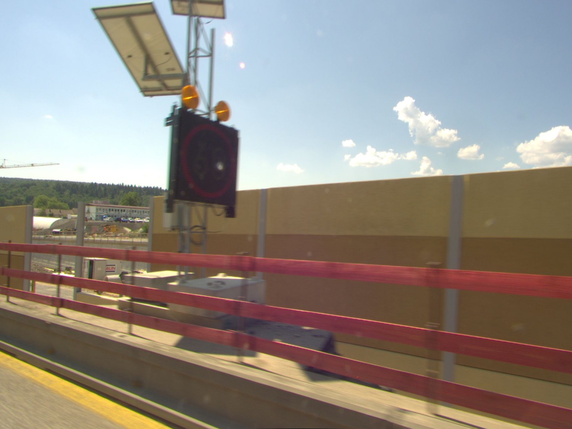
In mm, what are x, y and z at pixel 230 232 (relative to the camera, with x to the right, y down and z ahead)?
(-1653, 508, 10542)

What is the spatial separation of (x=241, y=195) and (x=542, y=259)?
7.37m

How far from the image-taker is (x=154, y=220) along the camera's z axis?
12.6m

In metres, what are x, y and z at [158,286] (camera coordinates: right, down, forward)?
(-2.16, 1.17, 6.00)

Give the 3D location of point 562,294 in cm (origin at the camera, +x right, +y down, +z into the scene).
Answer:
(492, 135, 605)

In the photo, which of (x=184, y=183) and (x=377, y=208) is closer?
(x=184, y=183)

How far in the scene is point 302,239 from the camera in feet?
30.0

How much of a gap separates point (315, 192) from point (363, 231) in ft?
5.26

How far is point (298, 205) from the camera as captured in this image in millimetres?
9283

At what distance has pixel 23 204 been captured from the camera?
18.7 m

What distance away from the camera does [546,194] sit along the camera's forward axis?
6284 millimetres

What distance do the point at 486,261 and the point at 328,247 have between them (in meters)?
3.47

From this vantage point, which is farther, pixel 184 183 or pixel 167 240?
pixel 167 240

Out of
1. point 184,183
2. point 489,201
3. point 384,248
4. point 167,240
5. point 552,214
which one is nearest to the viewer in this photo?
point 184,183

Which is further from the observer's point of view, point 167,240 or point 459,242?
point 167,240

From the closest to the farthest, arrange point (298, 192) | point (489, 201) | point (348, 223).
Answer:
1. point (489, 201)
2. point (348, 223)
3. point (298, 192)

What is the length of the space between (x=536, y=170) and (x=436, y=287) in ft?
9.28

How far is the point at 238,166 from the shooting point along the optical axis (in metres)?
6.43

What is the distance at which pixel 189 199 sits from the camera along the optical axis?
18.1 feet

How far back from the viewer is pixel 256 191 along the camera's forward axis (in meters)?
10.1

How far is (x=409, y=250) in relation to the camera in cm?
757

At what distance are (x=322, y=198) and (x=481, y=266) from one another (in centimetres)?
384

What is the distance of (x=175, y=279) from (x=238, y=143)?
2.60 metres
